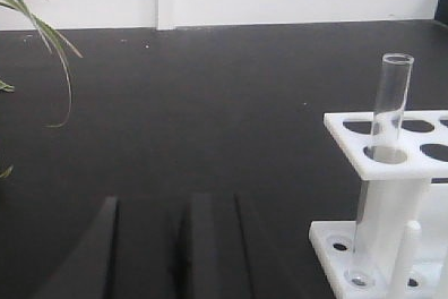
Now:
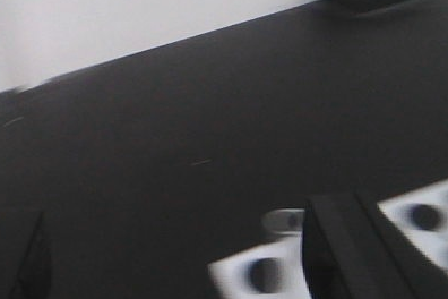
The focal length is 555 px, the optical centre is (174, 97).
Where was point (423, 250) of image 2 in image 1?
out of view
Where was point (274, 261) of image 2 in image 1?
[375, 121]
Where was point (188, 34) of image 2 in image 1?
[306, 19]
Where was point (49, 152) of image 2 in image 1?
[174, 71]
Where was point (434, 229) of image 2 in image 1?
out of view
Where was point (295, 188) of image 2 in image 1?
hidden
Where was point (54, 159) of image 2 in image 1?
[179, 76]
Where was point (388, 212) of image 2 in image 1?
out of view
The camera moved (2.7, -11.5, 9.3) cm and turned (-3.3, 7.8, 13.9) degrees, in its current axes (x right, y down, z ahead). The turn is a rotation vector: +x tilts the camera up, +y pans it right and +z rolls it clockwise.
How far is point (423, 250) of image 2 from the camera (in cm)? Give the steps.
In image 1: out of view, so can't triangulate
Estimated depth ≈ 27.8 cm
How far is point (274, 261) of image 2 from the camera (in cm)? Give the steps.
In image 1: (375, 121)
Lens distortion: small
Corrected for the turn = (375, 121) rotated by (3.3, -7.8, -13.9) degrees = (290, 51)
Disparity in y = 51 - 261 = -210 px
Pixels from centre = 51 - 97 = -46 px
Depth = (focal length * move down - pixels from centre * move ahead) / disparity = (555 * (-11.5) - (-46) * 9.3) / (-210) = (-6382.5 - (-427.8)) / (-210) = -5954.7 / (-210) = 28.4 cm
